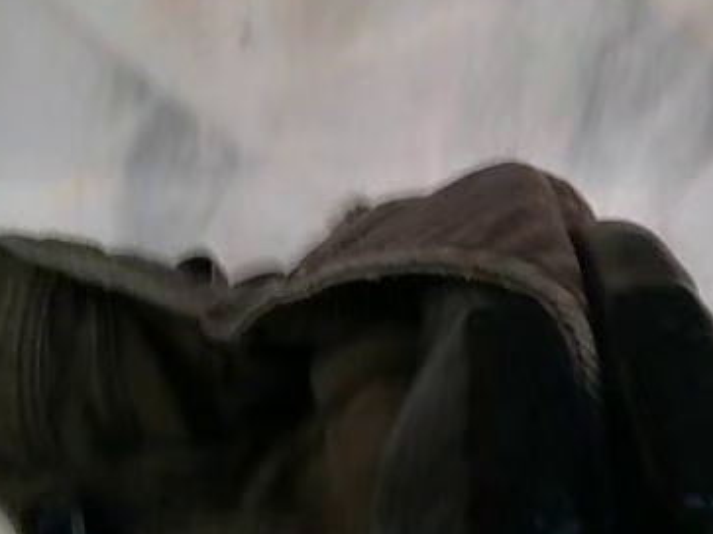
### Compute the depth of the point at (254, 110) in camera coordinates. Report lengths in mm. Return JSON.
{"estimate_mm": 642}

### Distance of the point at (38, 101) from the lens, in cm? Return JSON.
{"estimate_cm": 64.3}

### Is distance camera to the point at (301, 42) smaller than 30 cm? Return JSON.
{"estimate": false}

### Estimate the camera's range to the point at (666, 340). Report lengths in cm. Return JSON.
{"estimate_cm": 6.1}

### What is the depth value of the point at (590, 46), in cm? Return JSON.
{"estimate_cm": 65.0}

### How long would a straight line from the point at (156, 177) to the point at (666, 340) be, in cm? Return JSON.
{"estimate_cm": 61.1}

